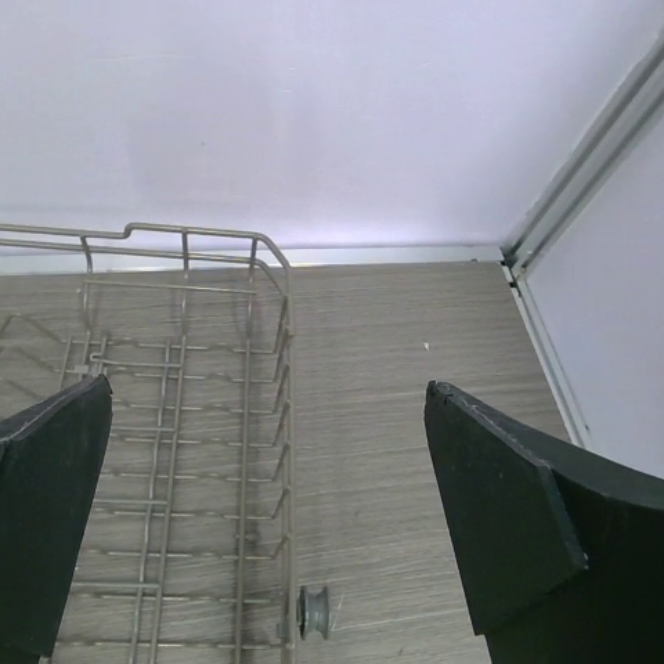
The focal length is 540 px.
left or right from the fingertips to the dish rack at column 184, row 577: Left.
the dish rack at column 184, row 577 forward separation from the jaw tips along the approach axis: 0.032 metres.
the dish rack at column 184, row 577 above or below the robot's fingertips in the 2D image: Below.
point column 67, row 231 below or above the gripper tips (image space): Above.
